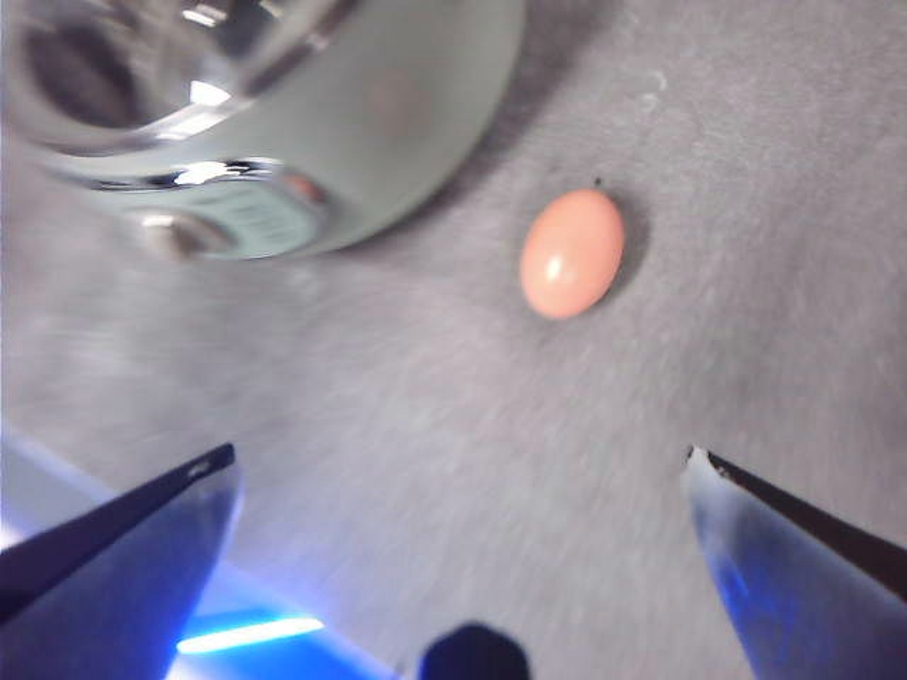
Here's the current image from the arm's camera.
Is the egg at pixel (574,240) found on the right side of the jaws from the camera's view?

Yes

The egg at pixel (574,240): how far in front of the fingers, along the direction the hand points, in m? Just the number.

0.159

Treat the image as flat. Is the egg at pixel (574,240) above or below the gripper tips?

Above

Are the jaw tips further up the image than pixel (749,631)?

Yes

